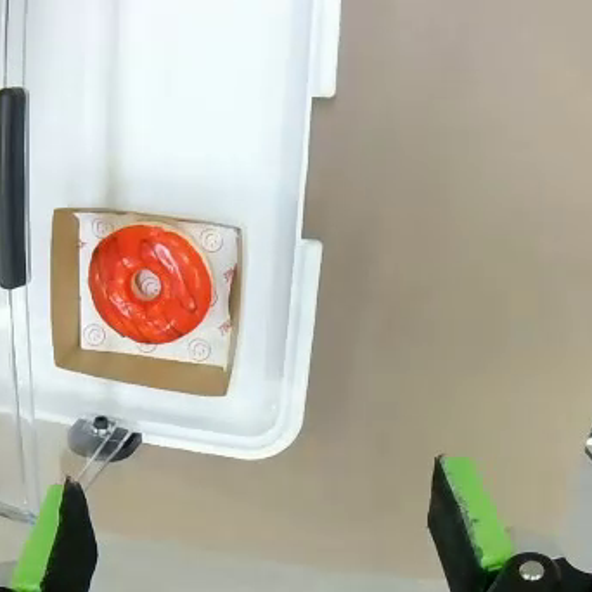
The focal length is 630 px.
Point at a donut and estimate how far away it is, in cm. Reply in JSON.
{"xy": [149, 281], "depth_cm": 45.7}
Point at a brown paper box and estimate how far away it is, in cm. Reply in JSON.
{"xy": [173, 376], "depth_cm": 48.3}
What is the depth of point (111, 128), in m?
0.453
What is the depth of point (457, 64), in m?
0.392
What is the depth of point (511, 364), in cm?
44.6
